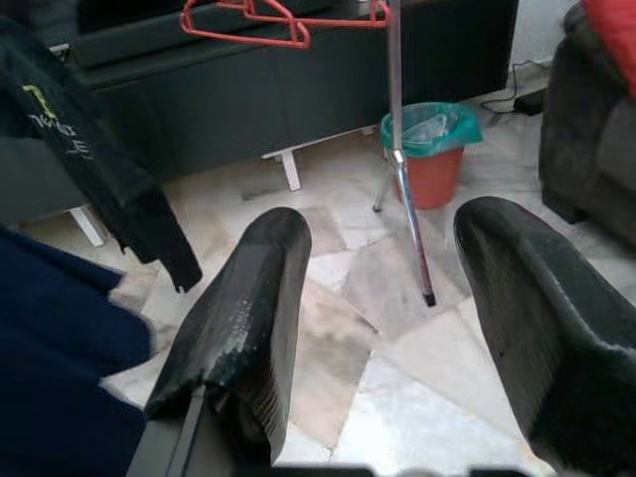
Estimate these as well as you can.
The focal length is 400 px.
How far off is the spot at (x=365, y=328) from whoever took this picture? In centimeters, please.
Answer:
Looks like 95 centimeters.
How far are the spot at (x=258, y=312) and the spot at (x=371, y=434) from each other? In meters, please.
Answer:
That's roughly 0.81 meters.
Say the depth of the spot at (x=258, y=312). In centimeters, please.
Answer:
I'd estimate 6 centimeters.
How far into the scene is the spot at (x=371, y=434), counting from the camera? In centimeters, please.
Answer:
77 centimeters, roughly.
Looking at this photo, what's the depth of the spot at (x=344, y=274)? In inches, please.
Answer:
Close to 42 inches.
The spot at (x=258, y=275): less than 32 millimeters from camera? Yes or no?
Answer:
no
